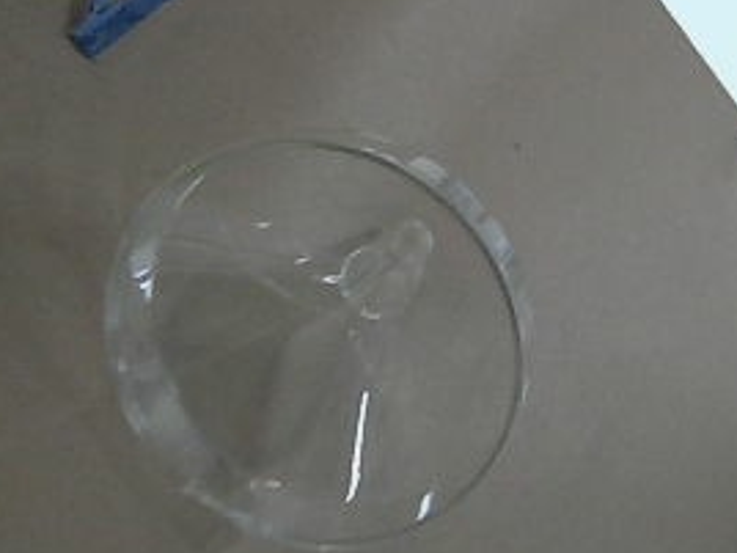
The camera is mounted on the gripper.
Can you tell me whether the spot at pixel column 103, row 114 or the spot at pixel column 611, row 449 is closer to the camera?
The spot at pixel column 103, row 114
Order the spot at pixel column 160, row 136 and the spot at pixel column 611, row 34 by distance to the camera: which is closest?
The spot at pixel column 160, row 136
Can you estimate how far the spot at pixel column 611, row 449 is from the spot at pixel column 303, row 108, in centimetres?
16.2 cm
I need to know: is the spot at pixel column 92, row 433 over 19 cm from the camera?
Yes
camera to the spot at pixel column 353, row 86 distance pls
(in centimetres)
43.7 cm
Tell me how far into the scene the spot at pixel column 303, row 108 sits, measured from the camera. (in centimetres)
42.5 cm
